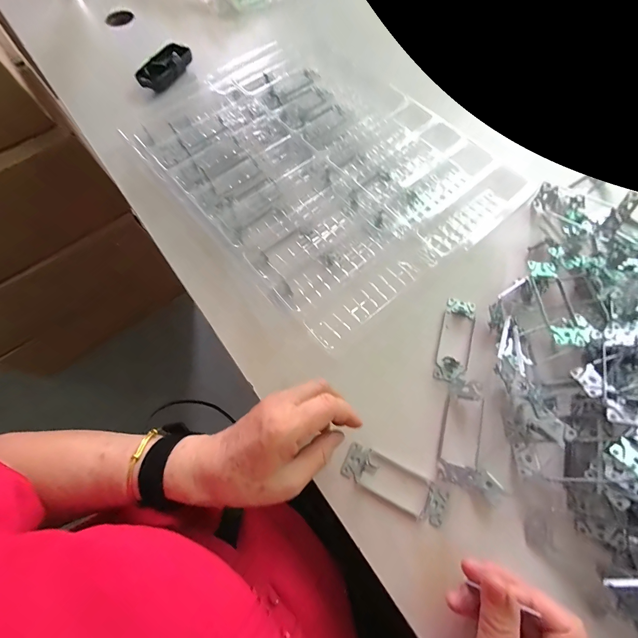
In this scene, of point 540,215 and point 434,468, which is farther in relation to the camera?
point 540,215

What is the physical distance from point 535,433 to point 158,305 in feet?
4.16

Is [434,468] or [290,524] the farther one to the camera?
[290,524]

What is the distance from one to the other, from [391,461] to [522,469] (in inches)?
5.02

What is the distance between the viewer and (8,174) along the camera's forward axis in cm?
62.6

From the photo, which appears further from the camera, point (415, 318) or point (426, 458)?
point (415, 318)

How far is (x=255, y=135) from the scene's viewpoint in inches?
16.78

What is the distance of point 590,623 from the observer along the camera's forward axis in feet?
0.83

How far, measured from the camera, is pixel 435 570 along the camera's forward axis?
0.894 ft

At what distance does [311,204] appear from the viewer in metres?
0.39

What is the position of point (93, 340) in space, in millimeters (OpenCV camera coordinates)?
(-860, 80, 1132)

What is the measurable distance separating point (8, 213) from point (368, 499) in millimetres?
981

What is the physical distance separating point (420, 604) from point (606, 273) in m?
0.39

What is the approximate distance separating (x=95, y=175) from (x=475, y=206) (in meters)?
0.88

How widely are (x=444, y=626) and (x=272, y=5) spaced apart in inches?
39.47

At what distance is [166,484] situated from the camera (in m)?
0.24

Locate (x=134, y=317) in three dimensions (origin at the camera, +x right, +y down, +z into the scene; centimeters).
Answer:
(-73.6, -0.5, 118.6)

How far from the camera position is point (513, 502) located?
287 millimetres

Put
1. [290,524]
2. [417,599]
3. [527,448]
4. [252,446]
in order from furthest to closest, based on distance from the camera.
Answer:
[290,524] > [527,448] > [417,599] > [252,446]

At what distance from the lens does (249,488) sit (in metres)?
0.23

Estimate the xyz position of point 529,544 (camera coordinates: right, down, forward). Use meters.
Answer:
(0.196, 0.210, 0.276)

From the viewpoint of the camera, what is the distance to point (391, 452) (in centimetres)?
31.5

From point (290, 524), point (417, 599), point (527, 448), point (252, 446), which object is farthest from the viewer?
point (290, 524)
